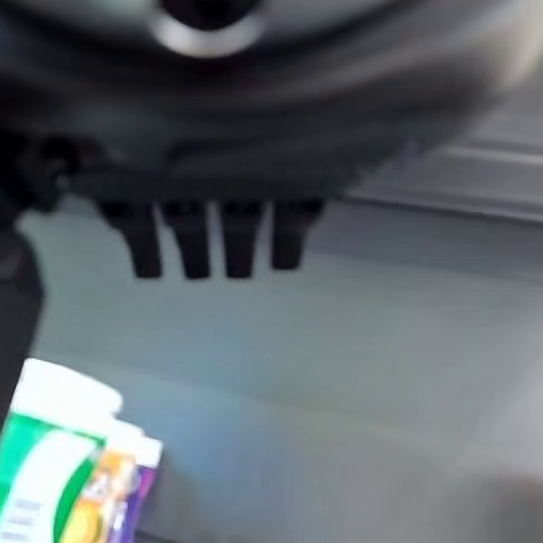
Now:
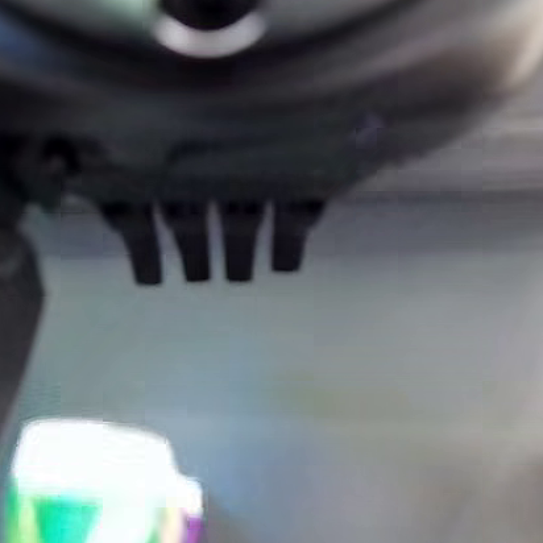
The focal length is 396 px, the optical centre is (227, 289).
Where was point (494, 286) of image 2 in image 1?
[484, 311]
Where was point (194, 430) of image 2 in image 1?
[165, 391]
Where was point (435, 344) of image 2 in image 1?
[412, 355]
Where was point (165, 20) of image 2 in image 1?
on the gripper
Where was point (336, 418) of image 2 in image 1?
[301, 406]
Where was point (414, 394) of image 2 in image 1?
[380, 398]
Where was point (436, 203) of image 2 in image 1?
[447, 218]
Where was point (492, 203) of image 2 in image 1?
[502, 229]
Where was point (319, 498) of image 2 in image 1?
[268, 476]
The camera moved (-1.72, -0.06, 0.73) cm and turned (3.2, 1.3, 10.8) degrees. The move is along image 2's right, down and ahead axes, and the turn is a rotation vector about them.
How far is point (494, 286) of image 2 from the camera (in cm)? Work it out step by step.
Same point in image 1: (484, 311)
Lens distortion: small
Without the rotation = (484, 311) rotated by (-3.2, -1.3, -10.8) degrees = (473, 285)
Parallax in x = 473 - 494 = -21 px
Pixels from centre = 473 - 227 = 246 px
Depth = (focal length * move right - pixels from centre * move ahead) / parallax = (396 * (-1.72) - 246 * 0.73) / (-21) = (-681.12 - 179.58) / (-21) = -860.7 / (-21) = 41.0 cm
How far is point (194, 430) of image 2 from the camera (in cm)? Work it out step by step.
Same point in image 1: (165, 391)
Lens distortion: small
Without the rotation = (165, 391) rotated by (-3.2, -1.3, -10.8) degrees = (177, 426)
Parallax in x = 177 - 194 = -17 px
Pixels from centre = 177 - 227 = -50 px
Depth = (focal length * move right - pixels from centre * move ahead) / parallax = (396 * (-1.72) - (-50) * 0.73) / (-17) = (-681.12 - (-36.5)) / (-17) = -644.62 / (-17) = 37.9 cm
